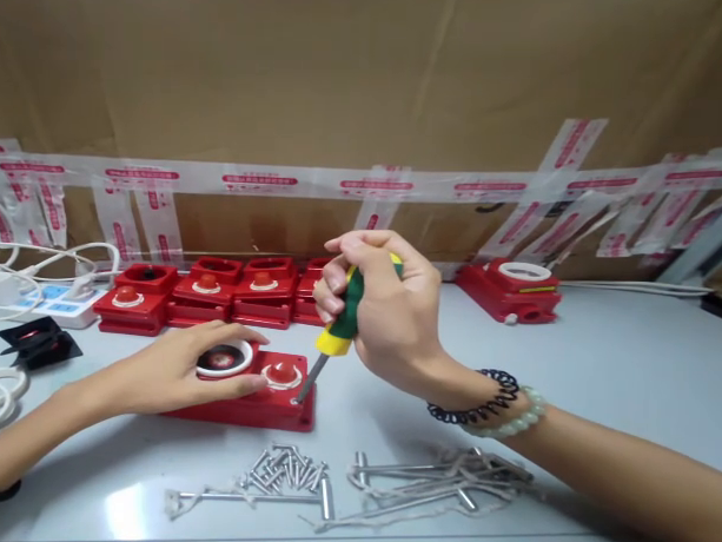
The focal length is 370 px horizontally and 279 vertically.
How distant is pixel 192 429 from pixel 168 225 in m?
0.318

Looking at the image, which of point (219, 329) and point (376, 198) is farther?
point (376, 198)

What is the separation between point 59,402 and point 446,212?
48.2cm

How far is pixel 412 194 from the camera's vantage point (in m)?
0.469

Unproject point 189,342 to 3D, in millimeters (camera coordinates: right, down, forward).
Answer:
(-124, 68, 247)

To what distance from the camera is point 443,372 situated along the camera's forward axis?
21.1cm

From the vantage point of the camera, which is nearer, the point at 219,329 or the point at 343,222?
the point at 219,329

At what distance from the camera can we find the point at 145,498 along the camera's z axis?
0.668 ft

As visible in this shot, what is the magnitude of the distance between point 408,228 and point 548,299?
19.7 centimetres

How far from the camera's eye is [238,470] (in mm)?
237

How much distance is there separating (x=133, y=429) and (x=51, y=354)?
0.152m

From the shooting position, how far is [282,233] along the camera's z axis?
1.554 feet

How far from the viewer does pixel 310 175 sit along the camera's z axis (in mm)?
423

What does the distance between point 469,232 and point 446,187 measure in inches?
4.44

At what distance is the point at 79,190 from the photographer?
0.379m

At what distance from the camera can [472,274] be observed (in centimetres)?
57.0

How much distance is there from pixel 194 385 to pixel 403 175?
36.4 cm

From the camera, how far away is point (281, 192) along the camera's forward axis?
0.426 meters

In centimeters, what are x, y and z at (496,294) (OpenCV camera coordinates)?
(15.8, 4.1, 52.0)

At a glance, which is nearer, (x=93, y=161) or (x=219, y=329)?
(x=219, y=329)

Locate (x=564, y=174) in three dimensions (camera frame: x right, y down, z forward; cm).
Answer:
(21.5, -14.0, 50.6)
